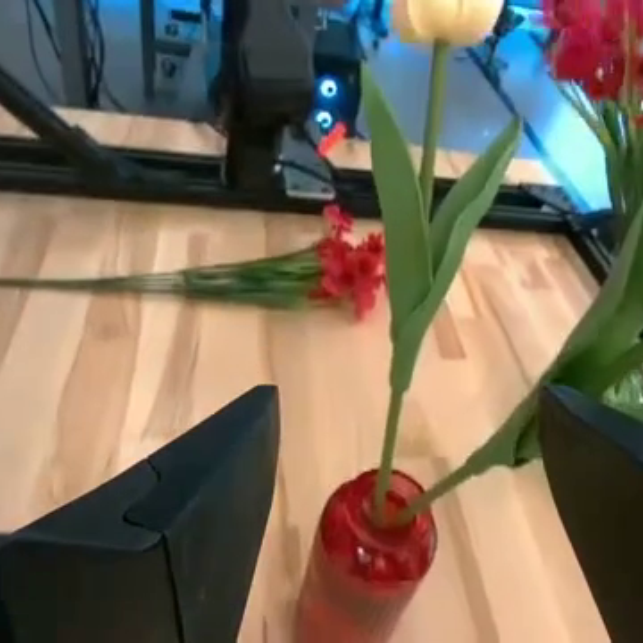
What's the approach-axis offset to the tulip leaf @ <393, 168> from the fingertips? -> 8.1 cm
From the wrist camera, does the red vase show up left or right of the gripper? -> left
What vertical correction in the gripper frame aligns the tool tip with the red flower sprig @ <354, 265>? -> 7.9 cm down
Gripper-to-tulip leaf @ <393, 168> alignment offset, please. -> 0.3 cm left; 3.6 cm up
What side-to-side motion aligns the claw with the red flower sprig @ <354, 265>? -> 2.4 cm left
